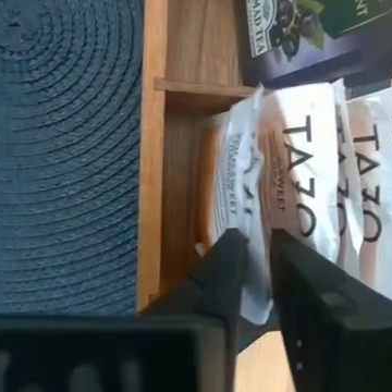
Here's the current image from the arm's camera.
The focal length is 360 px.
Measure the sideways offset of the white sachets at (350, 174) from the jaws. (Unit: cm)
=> right: 3
